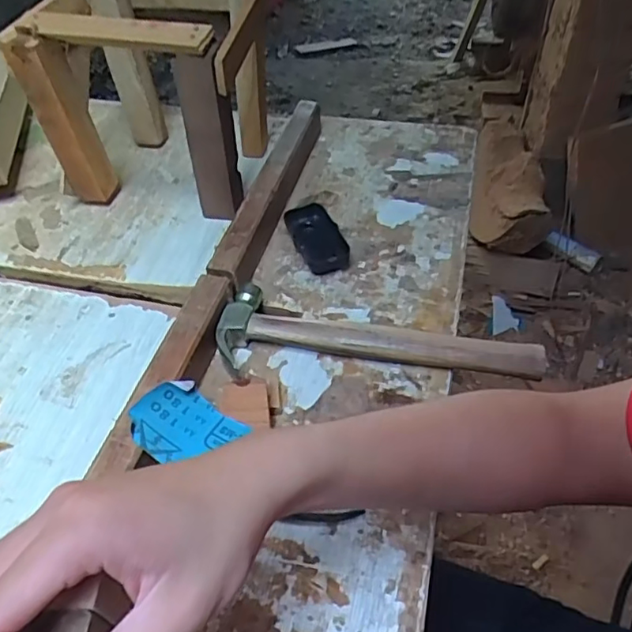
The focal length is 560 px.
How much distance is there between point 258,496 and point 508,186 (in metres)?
1.674

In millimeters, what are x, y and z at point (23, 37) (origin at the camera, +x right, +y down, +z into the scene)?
(-323, -307, 621)

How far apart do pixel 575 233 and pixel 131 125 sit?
52.87 inches

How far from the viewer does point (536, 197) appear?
1766 millimetres

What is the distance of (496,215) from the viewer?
1.650m

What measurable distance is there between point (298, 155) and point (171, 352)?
1.279ft

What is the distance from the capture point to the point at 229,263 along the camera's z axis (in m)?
0.604

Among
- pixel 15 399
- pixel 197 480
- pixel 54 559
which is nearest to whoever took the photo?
pixel 54 559

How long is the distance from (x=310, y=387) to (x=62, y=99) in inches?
18.02

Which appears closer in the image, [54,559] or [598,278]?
[54,559]

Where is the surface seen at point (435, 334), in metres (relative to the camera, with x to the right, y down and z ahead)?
(0.118, 0.018, 0.553)

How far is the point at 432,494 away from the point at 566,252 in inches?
59.23

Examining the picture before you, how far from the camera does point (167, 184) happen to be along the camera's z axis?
0.830 m

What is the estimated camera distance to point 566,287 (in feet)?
5.376

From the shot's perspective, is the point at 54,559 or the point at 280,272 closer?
the point at 54,559

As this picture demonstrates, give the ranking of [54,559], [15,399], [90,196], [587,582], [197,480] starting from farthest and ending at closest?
1. [587,582]
2. [90,196]
3. [15,399]
4. [197,480]
5. [54,559]

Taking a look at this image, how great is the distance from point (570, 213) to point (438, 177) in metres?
1.001

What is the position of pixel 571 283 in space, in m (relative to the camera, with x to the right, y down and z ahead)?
(0.747, -0.096, 1.646)

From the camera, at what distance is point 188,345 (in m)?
0.527

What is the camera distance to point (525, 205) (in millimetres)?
1688

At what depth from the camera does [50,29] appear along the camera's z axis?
633mm

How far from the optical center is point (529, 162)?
1.826m

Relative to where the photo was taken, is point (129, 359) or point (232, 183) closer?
point (129, 359)
